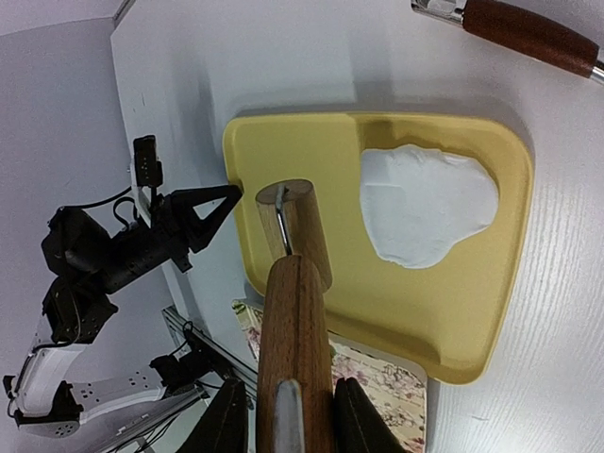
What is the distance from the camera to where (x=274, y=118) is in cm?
30.3

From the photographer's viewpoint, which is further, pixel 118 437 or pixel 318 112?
pixel 118 437

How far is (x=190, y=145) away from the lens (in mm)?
443

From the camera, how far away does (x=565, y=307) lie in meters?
0.165

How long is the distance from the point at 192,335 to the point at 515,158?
0.731m

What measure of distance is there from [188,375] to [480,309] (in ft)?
1.962

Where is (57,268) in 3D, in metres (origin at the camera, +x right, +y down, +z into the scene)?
(-0.255, 0.044, 0.283)

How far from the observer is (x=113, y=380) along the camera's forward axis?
1.647 ft

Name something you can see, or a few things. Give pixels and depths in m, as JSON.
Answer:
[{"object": "wooden roller", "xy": [297, 321], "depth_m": 0.100}, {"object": "floral tray", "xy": [377, 377], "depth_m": 0.301}, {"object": "wood-handled scraper", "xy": [528, 33], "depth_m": 0.117}, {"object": "yellow board", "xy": [302, 160], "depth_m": 0.296}]

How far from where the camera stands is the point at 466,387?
0.245 meters

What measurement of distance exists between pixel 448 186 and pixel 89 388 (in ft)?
2.026

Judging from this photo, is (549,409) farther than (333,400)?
Yes

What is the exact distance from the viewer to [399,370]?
10.72 inches

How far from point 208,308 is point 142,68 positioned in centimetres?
47.0

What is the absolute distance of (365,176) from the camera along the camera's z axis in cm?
23.9

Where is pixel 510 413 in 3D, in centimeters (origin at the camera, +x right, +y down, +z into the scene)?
(19.4, 16.8, 21.6)

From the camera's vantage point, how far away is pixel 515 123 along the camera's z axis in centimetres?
15.9

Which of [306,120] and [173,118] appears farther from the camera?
[173,118]
